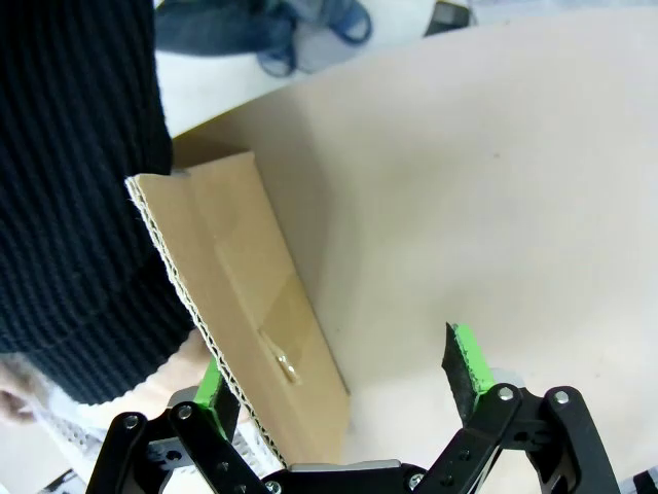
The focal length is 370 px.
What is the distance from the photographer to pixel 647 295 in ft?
0.859

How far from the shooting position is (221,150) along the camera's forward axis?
288 mm

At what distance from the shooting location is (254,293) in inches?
9.00

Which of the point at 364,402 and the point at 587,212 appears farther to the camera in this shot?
the point at 364,402

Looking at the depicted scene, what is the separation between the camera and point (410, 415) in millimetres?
354

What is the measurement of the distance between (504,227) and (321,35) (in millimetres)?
203

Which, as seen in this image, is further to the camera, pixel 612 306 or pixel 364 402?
pixel 364 402

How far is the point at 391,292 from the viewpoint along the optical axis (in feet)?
1.008

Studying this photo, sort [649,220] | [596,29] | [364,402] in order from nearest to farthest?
[596,29], [649,220], [364,402]

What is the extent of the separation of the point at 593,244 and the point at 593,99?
0.119m

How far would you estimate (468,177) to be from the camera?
0.262m

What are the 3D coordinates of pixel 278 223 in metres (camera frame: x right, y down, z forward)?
(-0.042, -0.027, 0.303)

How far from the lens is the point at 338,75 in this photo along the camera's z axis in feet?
0.827

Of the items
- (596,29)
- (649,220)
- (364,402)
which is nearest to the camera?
(596,29)

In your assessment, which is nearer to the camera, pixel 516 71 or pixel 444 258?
pixel 516 71

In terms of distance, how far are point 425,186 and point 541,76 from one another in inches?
4.97

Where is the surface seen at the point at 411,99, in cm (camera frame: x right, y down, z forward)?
(5.9, -11.4, 25.0)

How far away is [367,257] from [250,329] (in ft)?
0.423

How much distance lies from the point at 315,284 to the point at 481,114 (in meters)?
0.191

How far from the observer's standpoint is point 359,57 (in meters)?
0.245

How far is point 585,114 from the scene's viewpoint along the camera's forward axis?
225mm

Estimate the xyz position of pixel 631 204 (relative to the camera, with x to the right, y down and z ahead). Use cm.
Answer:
(25.3, -4.4, 23.9)

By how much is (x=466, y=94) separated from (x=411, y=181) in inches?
3.07
